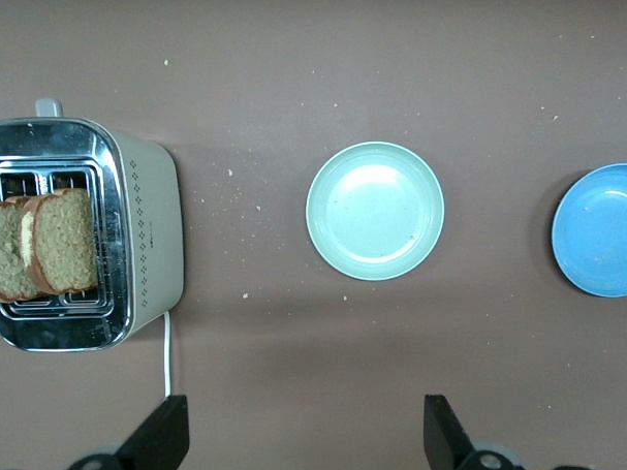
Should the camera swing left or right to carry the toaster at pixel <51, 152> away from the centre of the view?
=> Right
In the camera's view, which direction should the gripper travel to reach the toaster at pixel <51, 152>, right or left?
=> Left
